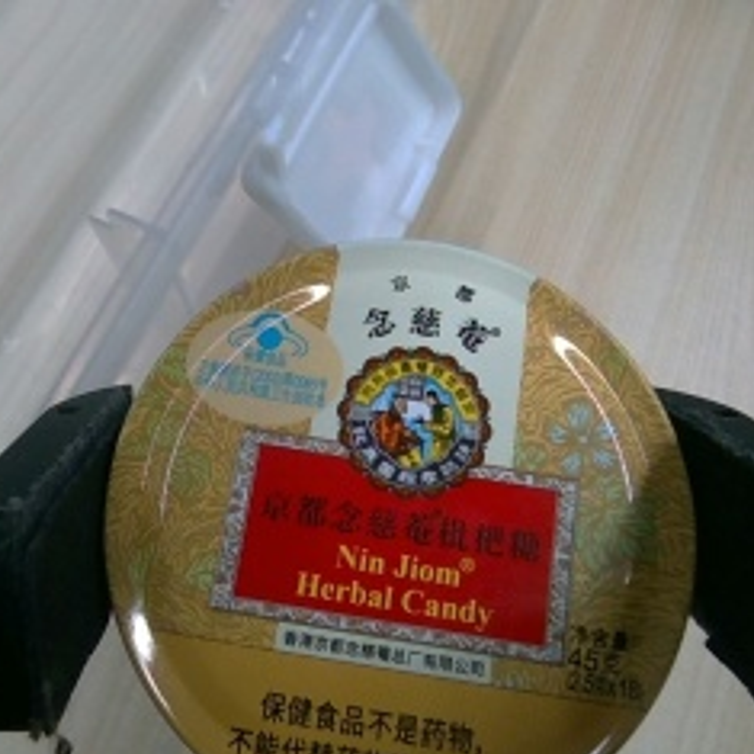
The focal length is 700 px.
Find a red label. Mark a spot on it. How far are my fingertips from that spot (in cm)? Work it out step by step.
Where the fingertips would meet: pixel (383, 431), depth: about 11.4 cm
Red label: pixel (431, 563), depth: about 7.7 cm
Ahead = object depth - fingertip depth = 7.7 - 11.4 = -3.7 cm
Right of the fingertips: about 0.2 cm
Down from the fingertips: about 1.2 cm
Distance = sqrt(ahead^2 + right^2 + down^2) = sqrt((-3.7)^2 + 0.2^2 + 1.2^2) = 3.9 cm
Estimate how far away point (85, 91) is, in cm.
26.9
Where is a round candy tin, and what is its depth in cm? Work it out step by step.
Pixel: (402, 505)
Opposite edges: (110, 505), (688, 505)
Apparent span = 688 - 110 = 578 px
Physical span: about 6.5 cm
Distance = focal length * physical span / apparent span = 700 * 6.5 / 578 = 7.9 cm
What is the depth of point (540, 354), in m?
0.08
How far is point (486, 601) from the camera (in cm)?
7.6
